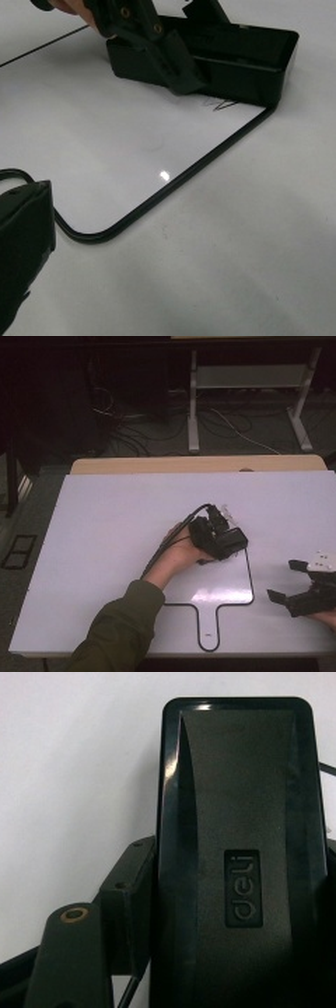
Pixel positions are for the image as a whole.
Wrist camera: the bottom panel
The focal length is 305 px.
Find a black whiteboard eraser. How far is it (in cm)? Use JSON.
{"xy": [238, 840], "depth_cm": 8.1}
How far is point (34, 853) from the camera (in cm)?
12.9
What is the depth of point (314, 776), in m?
0.09
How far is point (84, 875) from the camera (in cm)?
12.6
